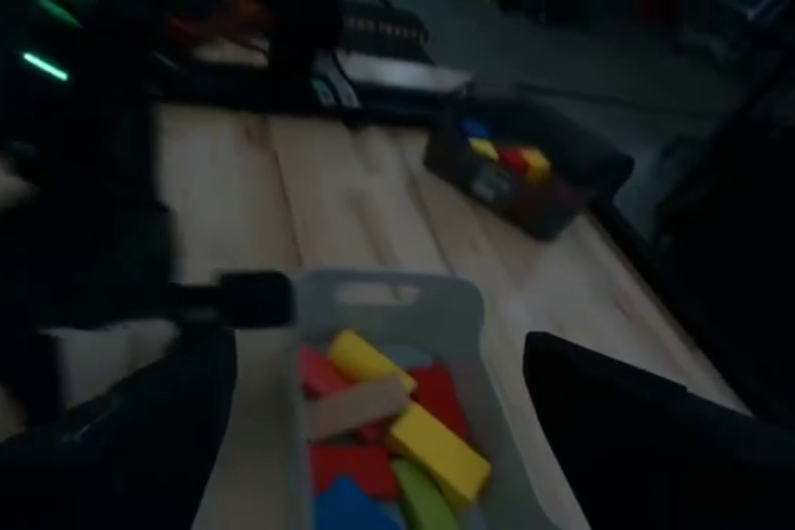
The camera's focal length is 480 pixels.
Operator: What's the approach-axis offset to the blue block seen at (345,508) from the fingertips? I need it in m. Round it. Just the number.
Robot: 0.09
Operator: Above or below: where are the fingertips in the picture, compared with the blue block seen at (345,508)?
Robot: above
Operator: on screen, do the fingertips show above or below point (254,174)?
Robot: below
